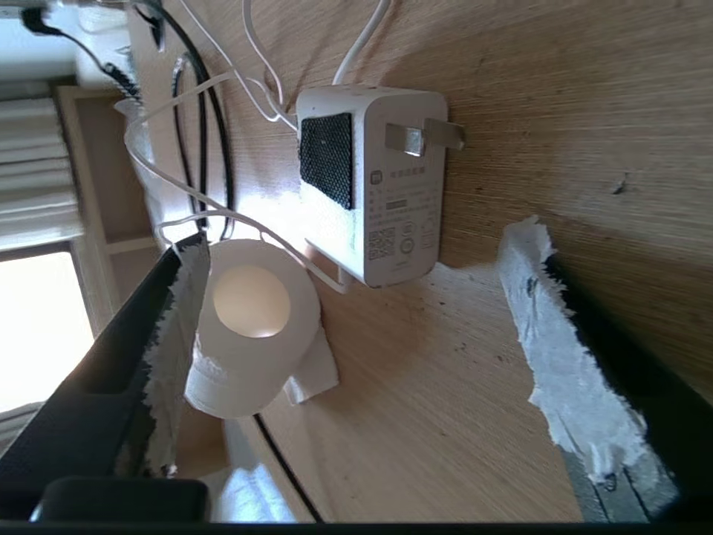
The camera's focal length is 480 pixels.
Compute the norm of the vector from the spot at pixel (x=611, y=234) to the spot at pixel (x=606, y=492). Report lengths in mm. Roughly 62 millimeters.
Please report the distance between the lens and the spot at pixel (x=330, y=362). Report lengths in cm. Roughly 27.9 centimeters.
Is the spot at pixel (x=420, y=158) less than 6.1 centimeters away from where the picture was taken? No.
